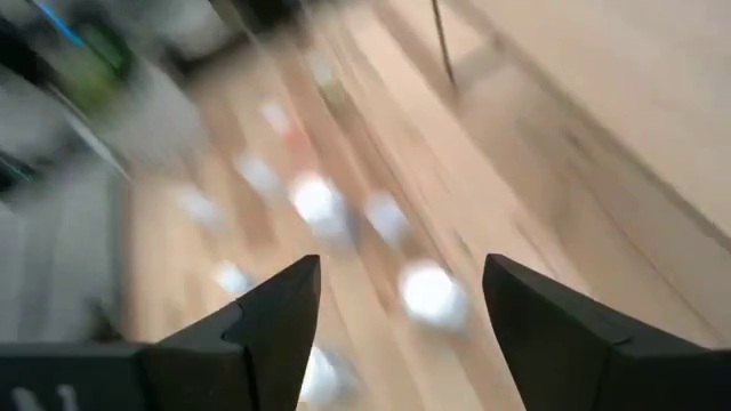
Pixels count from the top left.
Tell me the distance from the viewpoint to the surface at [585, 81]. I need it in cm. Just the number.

40.1

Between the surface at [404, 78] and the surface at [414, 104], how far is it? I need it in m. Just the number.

0.049

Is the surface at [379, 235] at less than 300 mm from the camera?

Nope

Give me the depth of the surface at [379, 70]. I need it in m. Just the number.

0.511

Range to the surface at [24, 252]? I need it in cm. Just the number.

60.9

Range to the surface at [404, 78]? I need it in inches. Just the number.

19.3

